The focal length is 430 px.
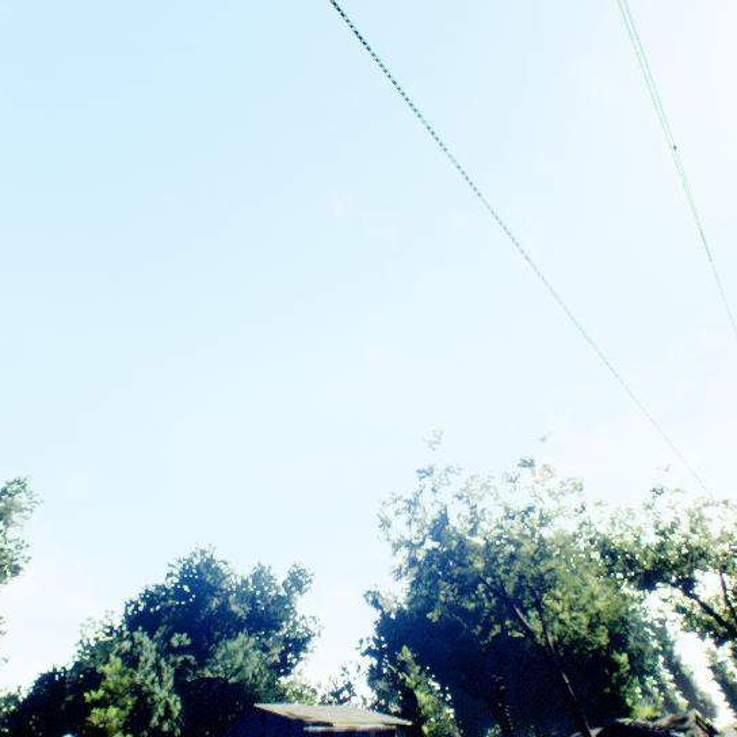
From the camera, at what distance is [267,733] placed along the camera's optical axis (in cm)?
3094

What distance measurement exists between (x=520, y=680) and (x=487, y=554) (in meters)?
54.7

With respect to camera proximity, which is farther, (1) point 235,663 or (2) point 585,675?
(2) point 585,675

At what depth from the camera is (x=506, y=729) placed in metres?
71.5

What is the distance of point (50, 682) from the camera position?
136 feet

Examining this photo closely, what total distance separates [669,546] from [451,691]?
48964mm

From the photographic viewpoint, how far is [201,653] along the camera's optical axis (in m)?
44.8

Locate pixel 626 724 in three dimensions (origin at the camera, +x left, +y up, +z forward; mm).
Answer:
(-26038, -36627, 44040)

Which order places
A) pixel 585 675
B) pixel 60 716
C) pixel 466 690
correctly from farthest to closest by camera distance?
pixel 466 690 > pixel 585 675 > pixel 60 716

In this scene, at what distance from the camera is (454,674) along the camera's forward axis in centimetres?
6896

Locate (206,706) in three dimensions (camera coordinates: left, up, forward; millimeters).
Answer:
(17075, -35938, 43331)

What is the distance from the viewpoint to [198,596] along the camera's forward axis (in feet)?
168

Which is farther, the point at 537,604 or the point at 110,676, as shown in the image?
the point at 110,676

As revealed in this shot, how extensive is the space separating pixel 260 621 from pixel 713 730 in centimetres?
5435

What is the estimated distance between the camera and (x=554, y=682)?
67614 mm

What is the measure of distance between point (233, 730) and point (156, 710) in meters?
9.79

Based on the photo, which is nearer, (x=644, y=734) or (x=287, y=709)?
(x=287, y=709)

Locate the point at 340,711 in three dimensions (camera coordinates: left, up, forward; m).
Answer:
(2.38, -28.68, 34.57)

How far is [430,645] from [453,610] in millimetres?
8101

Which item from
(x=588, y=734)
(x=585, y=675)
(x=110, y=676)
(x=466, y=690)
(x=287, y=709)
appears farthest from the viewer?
(x=466, y=690)

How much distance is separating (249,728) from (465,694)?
62.6m

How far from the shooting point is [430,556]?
3269cm

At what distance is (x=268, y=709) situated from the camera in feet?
102
